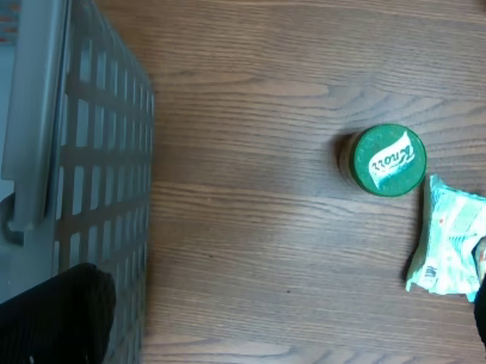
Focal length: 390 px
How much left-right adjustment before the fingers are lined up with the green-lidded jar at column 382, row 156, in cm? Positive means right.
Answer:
8.0
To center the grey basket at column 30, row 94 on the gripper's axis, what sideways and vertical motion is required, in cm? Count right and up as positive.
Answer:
(-9.9, 2.6)
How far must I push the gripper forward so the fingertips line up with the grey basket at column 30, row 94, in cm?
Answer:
7.1
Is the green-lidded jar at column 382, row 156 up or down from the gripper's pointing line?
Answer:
down
